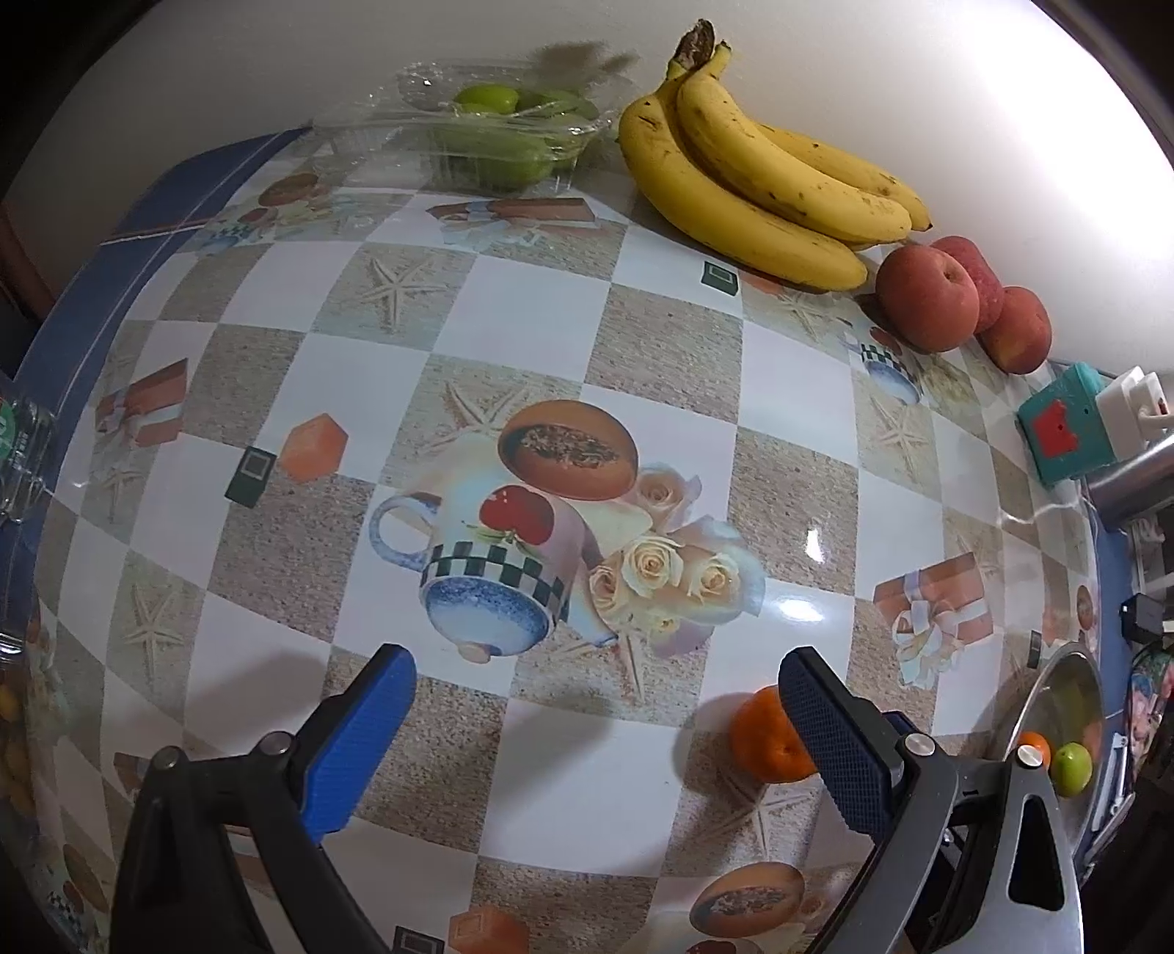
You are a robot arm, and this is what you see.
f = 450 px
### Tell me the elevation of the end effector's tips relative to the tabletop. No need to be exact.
approximately 22 mm

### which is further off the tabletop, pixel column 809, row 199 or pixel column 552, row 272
pixel column 809, row 199

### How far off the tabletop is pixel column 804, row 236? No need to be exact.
approximately 30 mm

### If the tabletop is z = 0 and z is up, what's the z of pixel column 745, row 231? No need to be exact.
approximately 21 mm

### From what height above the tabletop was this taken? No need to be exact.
approximately 156 mm

